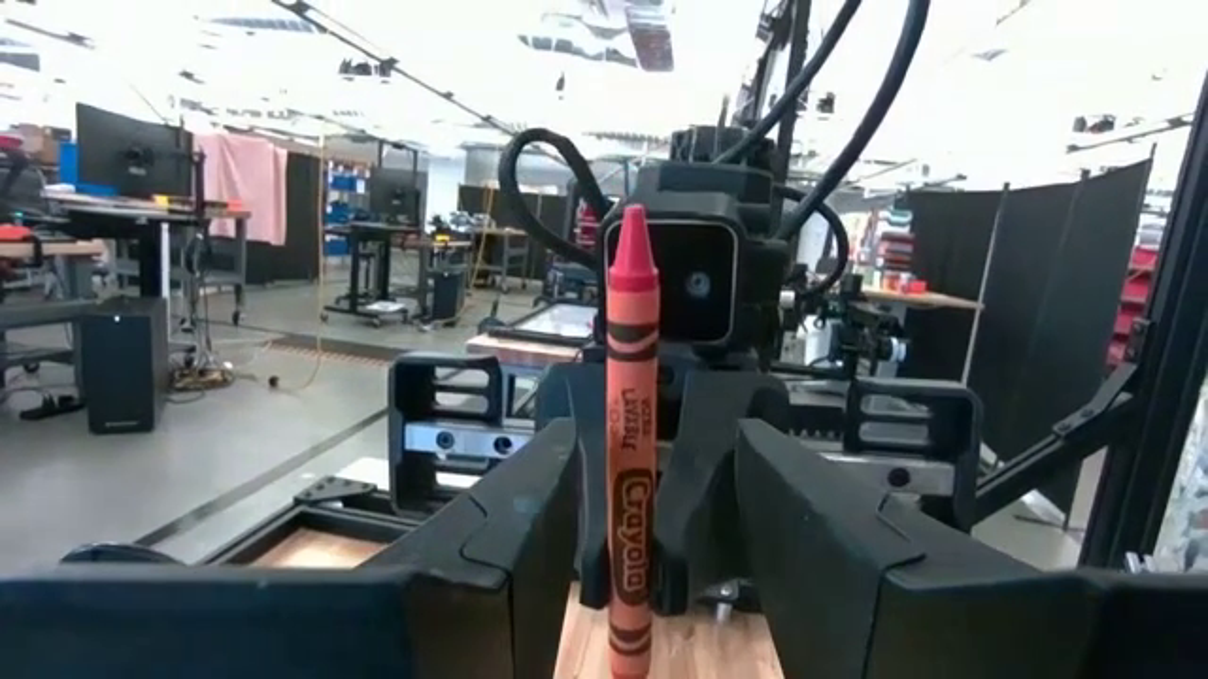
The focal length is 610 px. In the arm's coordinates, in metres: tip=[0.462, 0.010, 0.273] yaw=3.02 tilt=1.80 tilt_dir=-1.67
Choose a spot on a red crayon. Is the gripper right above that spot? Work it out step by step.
Red crayon: pixel (633, 434)
Spot straight below the gripper: (653, 542)
Error right in the image ≈ -0.006 m
Error up in the image ≈ -0.006 m (measured parallel to the ground, though from here the point appears above the landing spot)
Image right, in the arm's axes = (cos(yaw), sin(yaw)) = (cos(3.02), sin(3.02)) = (-0.993, 0.121)
Image up, in the arm's axes = (-sin(yaw), cos(yaw)) = (-0.121, -0.993)
Move = error right × image right + error up × image up = -0.006 × (-0.993, 0.121) + (-0.006) × (-0.121, -0.993) = (0.007, 0.005) m
Target = tip + move = (0.462, 0.010) + (0.007, 0.005) = (0.469, 0.015) m
Distance to move = √(0.007² + 0.005²) = 0.009 m
Lined up (within 0.02 m)? 0.009 < 0.02, so yes
